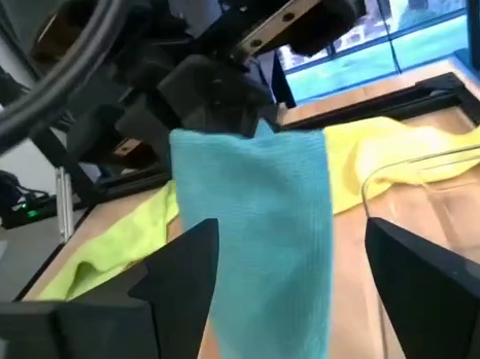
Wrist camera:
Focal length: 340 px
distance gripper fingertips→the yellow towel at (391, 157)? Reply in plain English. The distance from the fingertips to the yellow towel at (391, 157) is 38.2 cm.
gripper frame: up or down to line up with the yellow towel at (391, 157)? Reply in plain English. To aim directly at the yellow towel at (391, 157), the end effector must shift, in its own frame, down.
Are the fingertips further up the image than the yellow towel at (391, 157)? No.
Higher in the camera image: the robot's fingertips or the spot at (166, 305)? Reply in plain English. The robot's fingertips are higher in the camera image.
